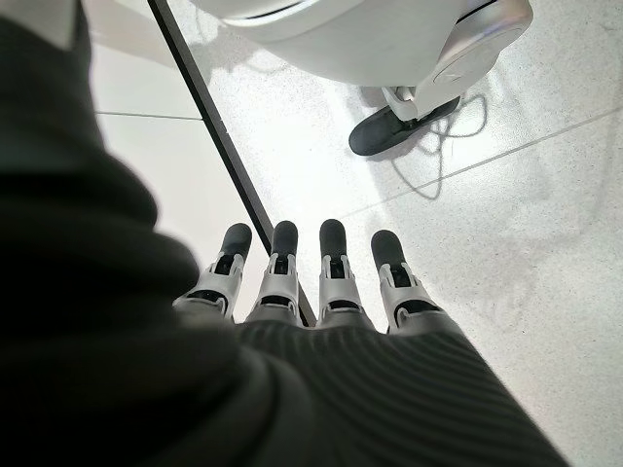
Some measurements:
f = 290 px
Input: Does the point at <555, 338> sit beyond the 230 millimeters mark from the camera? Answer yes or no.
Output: yes
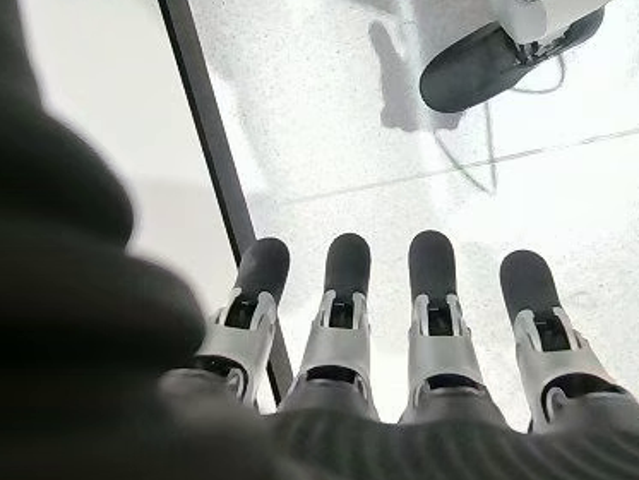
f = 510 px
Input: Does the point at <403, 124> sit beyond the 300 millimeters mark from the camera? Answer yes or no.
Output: yes
